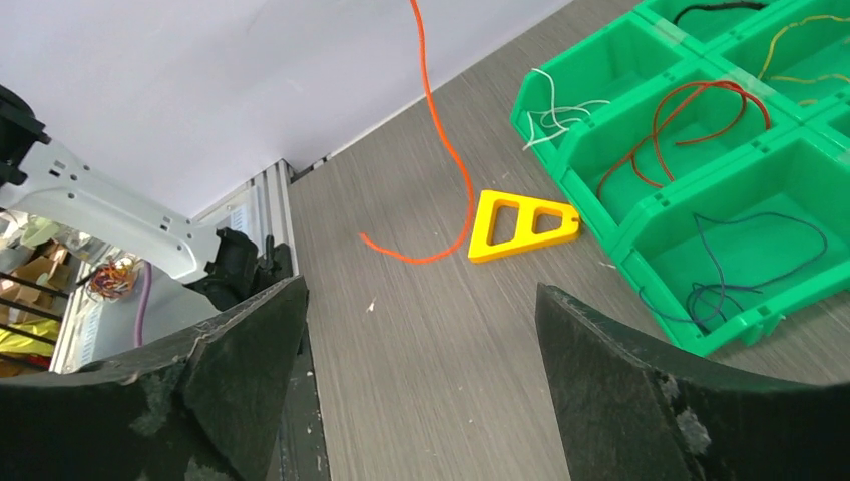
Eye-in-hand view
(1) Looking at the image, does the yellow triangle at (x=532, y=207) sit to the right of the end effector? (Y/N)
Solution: Y
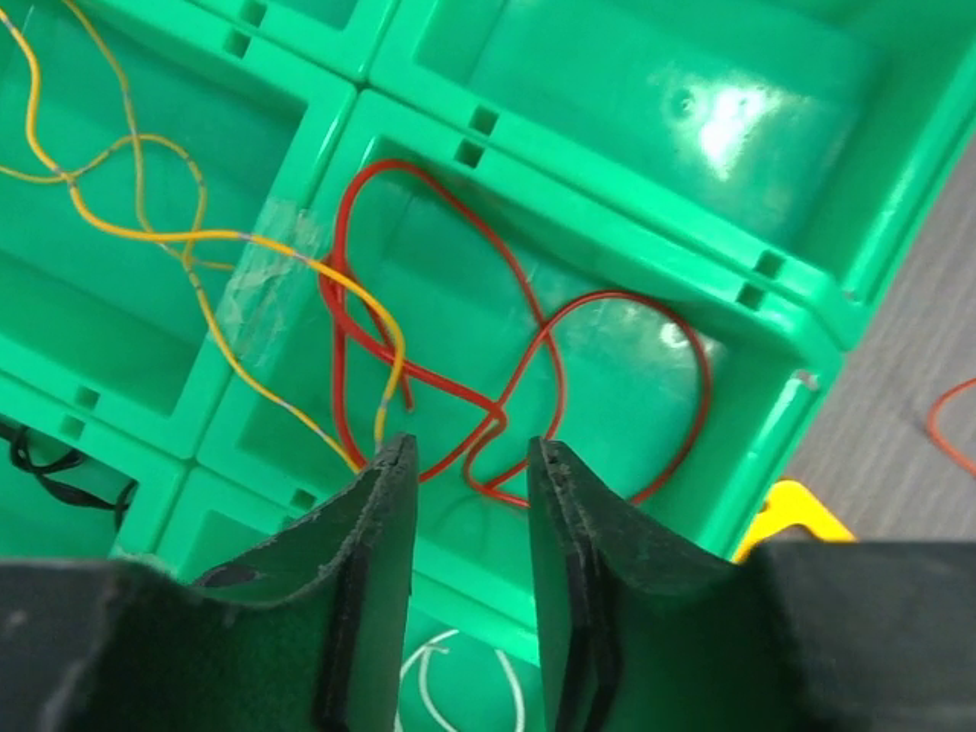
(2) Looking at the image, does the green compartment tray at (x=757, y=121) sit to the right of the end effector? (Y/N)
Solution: Y
